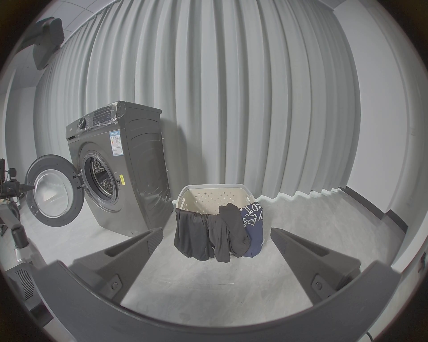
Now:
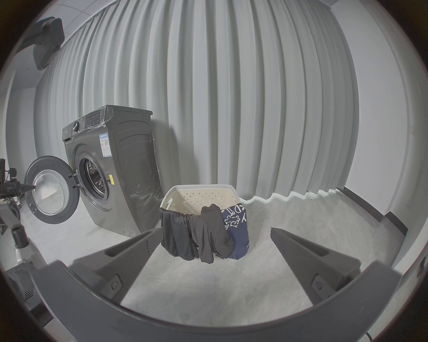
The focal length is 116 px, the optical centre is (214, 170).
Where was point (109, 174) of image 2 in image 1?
[119, 174]
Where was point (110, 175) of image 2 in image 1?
[120, 175]
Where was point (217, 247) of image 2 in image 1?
[234, 245]
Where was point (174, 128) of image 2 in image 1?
[183, 128]
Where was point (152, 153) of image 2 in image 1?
[161, 152]
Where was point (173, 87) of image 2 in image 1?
[182, 86]
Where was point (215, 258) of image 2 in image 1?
[231, 257]
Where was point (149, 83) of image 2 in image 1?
[157, 82]
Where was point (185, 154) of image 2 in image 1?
[194, 154]
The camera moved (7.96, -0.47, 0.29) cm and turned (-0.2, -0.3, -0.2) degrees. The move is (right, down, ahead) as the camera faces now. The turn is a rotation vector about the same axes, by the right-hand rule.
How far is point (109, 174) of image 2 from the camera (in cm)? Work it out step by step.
In image 1: (119, 174)
Lens distortion: too large to triangulate
Estimated depth ≈ 46.9 cm
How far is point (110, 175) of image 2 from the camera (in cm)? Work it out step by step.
In image 1: (120, 175)
Lens distortion: too large to triangulate
Estimated depth ≈ 46.8 cm
